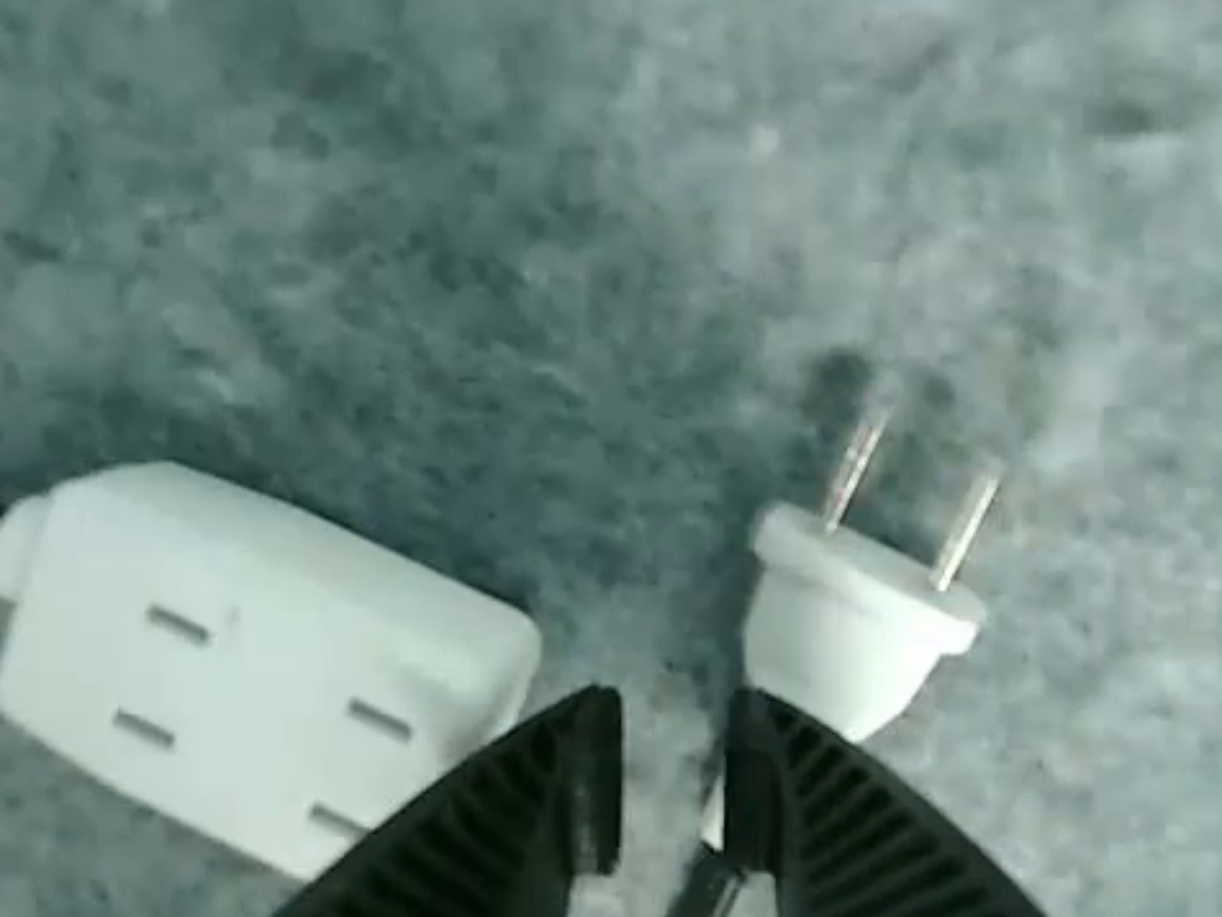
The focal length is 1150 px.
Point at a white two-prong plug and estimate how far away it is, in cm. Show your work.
Pixel: (861, 612)
Edges: (757, 522), (976, 634)
Size in pixels = sqrt((976 - 757)^2 + (634 - 522)^2) = 246 px
Real size: about 2.5 cm
Depth = focal length * real size / size in pixels = 1150 * 2.5 / 246 = 11.7 cm
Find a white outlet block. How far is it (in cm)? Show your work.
Pixel: (260, 661)
Edges: (168, 814), (307, 511)
Size in pixels = sqrt((307 - 168)^2 + (814 - 511)^2) = 333 px
Real size: about 3.2 cm
Depth = focal length * real size / size in pixels = 1150 * 3.2 / 333 = 11.1 cm
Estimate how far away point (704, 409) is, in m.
0.12
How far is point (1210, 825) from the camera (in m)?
0.12
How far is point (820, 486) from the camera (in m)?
0.12
